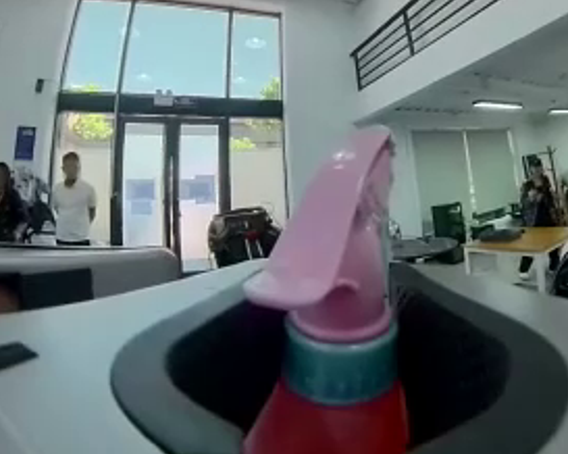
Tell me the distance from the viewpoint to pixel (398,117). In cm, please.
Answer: 424
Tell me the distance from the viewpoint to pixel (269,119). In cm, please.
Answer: 399
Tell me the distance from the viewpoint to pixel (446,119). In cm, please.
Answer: 445
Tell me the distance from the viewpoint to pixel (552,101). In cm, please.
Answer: 333
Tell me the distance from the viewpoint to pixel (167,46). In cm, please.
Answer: 362
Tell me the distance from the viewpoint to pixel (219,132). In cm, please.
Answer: 387
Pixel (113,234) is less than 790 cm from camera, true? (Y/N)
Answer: Y.
